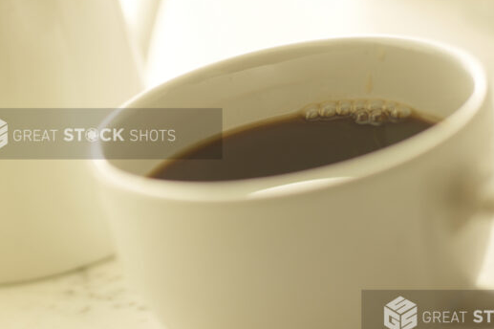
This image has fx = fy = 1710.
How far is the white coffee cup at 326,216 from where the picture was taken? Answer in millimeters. 356 millimeters
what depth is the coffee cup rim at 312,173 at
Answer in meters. 0.361 meters
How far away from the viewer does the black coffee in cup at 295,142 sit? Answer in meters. 0.405 meters
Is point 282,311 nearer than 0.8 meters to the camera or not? Yes
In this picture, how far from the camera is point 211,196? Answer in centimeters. 36.1 centimeters
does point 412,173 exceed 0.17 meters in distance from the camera Yes
